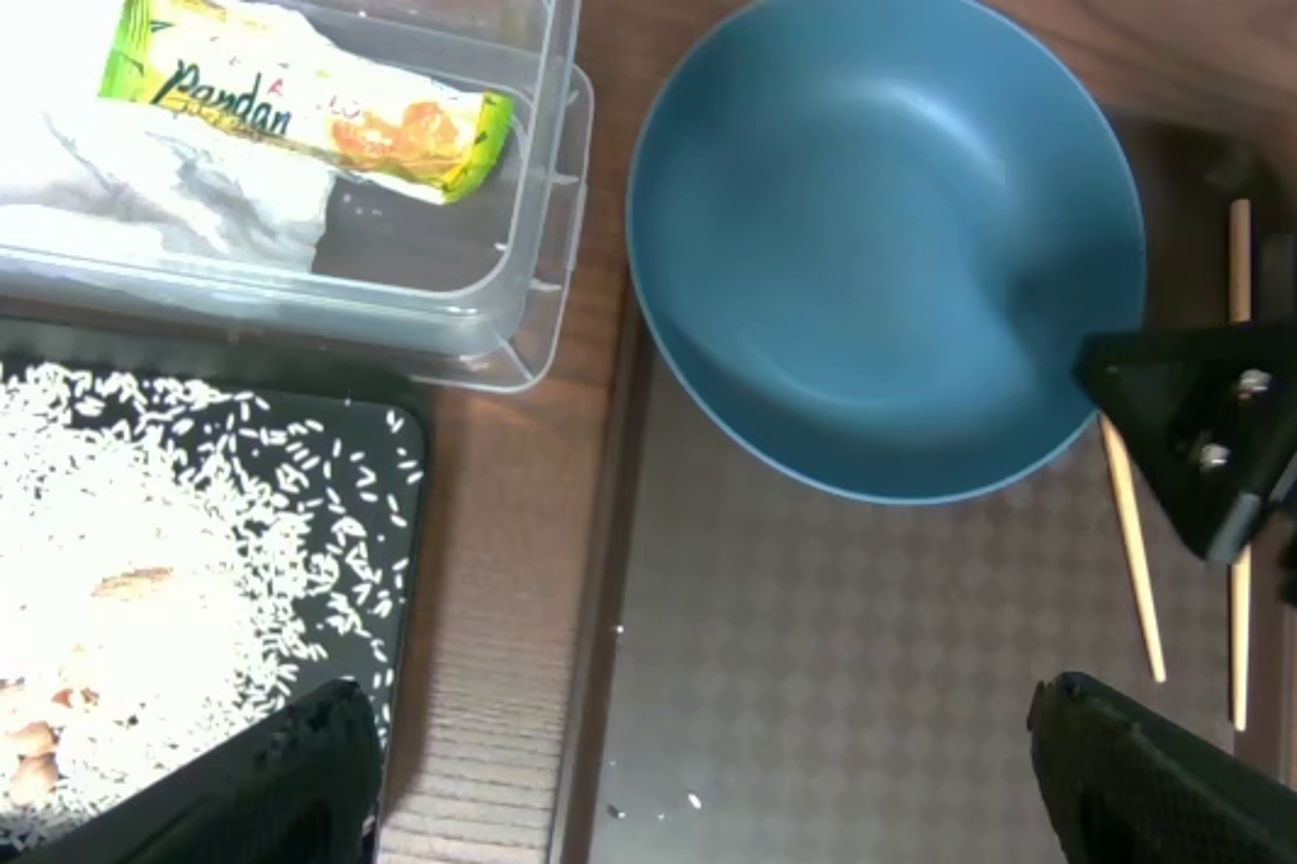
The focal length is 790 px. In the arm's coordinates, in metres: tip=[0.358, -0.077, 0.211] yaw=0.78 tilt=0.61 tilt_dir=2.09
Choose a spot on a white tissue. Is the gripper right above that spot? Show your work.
White tissue: at (96, 178)
Spot straight below the gripper: (597, 600)
Error right in the picture ≈ -0.177 m
Error up in the picture ≈ 0.144 m
Picture right, in the arm's axes = (cos(yaw), sin(yaw)) = (cos(0.78), sin(0.78)) = (0.711, 0.703)
Picture up, in the arm's axes = (-sin(yaw), cos(yaw)) = (-0.703, 0.711)
Move = error right × picture right + error up × picture up = -0.177 × (0.711, 0.703) + 0.144 × (-0.703, 0.711) = (-0.227, -0.022) m
Goal = tip + move = (0.358, -0.077) + (-0.227, -0.022) = (0.131, -0.099) m
Distance to move = √((-0.227)² + (-0.022)²) = 0.228 m
Lined up (within 0.02 m)? 0.228 ≥ 0.02, so no
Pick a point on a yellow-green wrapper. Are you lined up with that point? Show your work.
Yellow-green wrapper: at (225, 62)
Spot straight below the gripper: (597, 600)
Error right in the picture ≈ -0.142 m
Error up in the picture ≈ 0.195 m
Picture right, in the arm's axes = (cos(yaw), sin(yaw)) = (cos(0.78), sin(0.78)) = (0.711, 0.703)
Picture up, in the arm's axes = (-sin(yaw), cos(yaw)) = (-0.703, 0.711)
Move = error right × picture right + error up × picture up = -0.142 × (0.711, 0.703) + 0.195 × (-0.703, 0.711) = (-0.238, 0.039) m
Goal = tip + move = (0.358, -0.077) + (-0.238, 0.039) = (0.120, -0.038) m
Distance to move = √((-0.238)² + 0.039²) = 0.241 m
Lined up (within 0.02 m)? 0.241 ≥ 0.02, so no
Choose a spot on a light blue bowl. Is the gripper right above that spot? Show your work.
Light blue bowl: at (884, 215)
Spot straight below the gripper: (597, 600)
Error right in the picture ≈ 0.119 m
Error up in the picture ≈ 0.164 m
Picture right, in the arm's axes = (cos(yaw), sin(yaw)) = (cos(0.78), sin(0.78)) = (0.711, 0.703)
Picture up, in the arm's axes = (-sin(yaw), cos(yaw)) = (-0.703, 0.711)
Move = error right × picture right + error up × picture up = 0.119 × (0.711, 0.703) + 0.164 × (-0.703, 0.711) = (-0.031, 0.200) m
Goal = tip + move = (0.358, -0.077) + (-0.031, 0.200) = (0.327, 0.123) m
Distance to move = √((-0.031)² + 0.200²) = 0.202 m
Lined up (within 0.02 m)? 0.202 ≥ 0.02, so no
